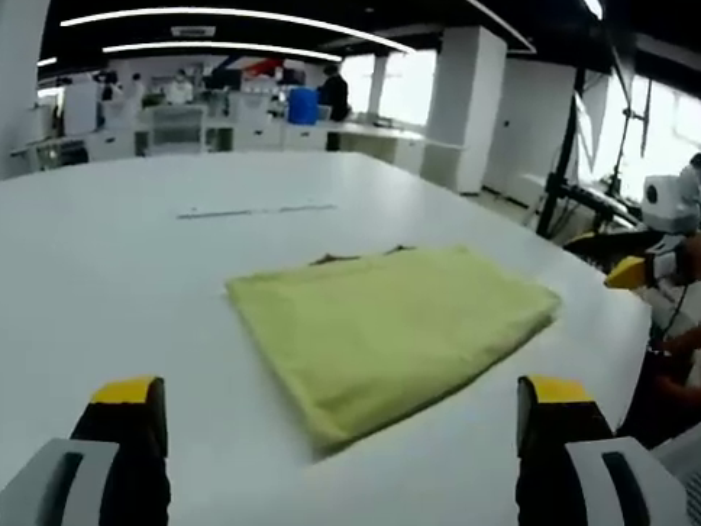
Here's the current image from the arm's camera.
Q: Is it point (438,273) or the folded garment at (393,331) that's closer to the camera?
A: Going with the folded garment at (393,331).
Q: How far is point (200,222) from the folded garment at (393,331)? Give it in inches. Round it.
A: Best guess: 13 in.
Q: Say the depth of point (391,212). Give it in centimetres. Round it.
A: 61 cm, roughly.
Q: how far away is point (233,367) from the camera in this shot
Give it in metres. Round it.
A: About 0.22 m from the camera.
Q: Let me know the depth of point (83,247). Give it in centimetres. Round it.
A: About 31 cm from the camera.
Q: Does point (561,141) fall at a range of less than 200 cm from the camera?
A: No
